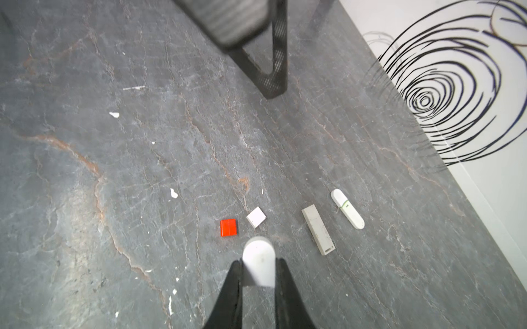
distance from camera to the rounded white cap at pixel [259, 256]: 9 centimeters
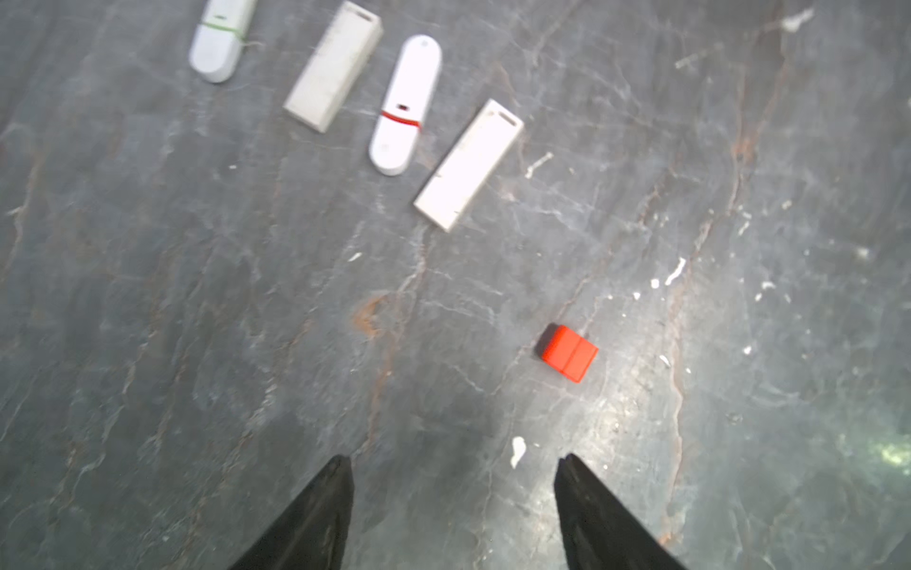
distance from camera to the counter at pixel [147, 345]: 14 centimeters
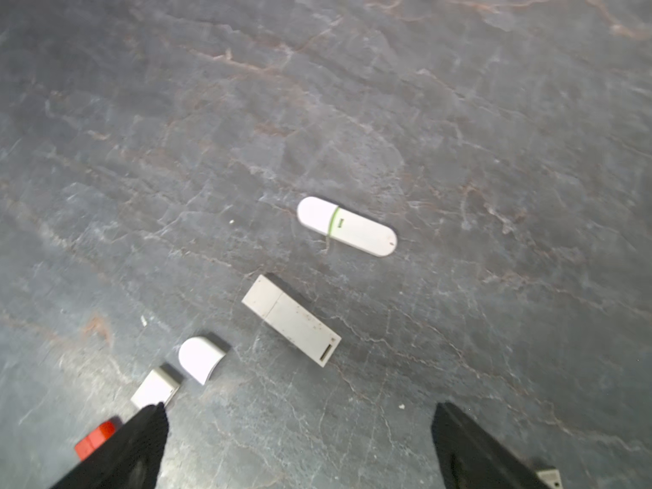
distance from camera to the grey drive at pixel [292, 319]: 16 centimeters
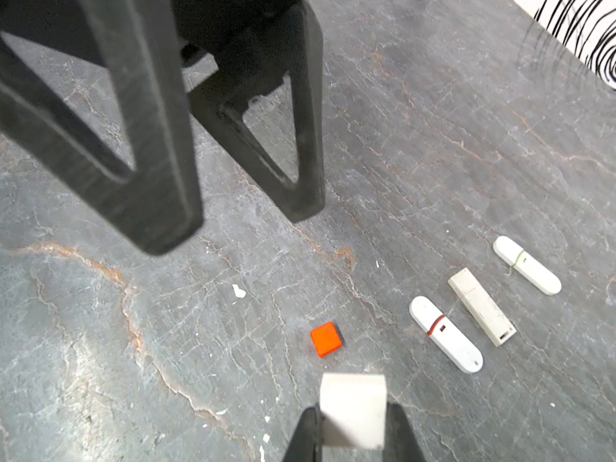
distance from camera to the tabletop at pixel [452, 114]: 37 centimeters
